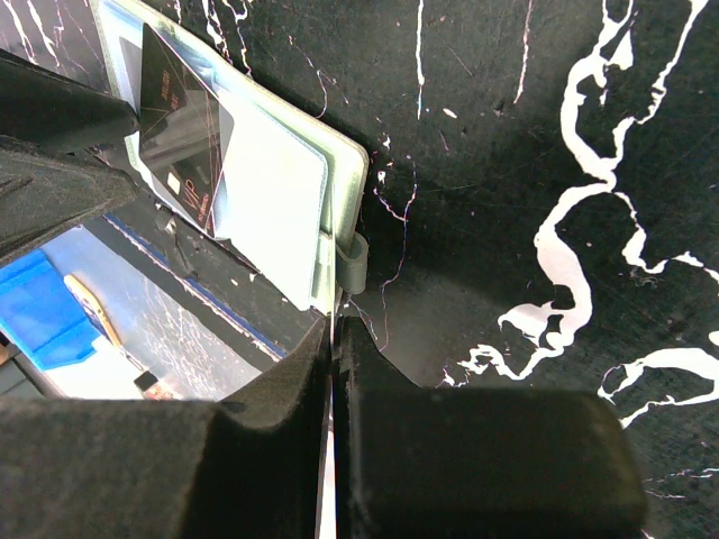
1. Tell me the distance from the viewpoint to the spot at pixel [120, 211]. Use a full sentence.
The distance between the lens and the spot at pixel [120, 211] is 35.3 cm.
2. Verify: the spot at pixel [249, 401] has smaller depth from the camera than the spot at pixel [351, 129]. Answer yes or no.
yes
3. What's the depth to the spot at pixel [400, 243]? Use a full sentence.
The depth of the spot at pixel [400, 243] is 16.5 cm.
4. Order the spot at pixel [139, 354] and the spot at pixel [273, 396] by distance to the camera: which is closest? Use a full sentence.
Of the spot at pixel [139, 354] and the spot at pixel [273, 396], the shallower in depth is the spot at pixel [273, 396].
5. What's the distance to the spot at pixel [41, 126] from the camera position? Use a full sentence.
From the lens, the spot at pixel [41, 126] is about 20.1 cm away.
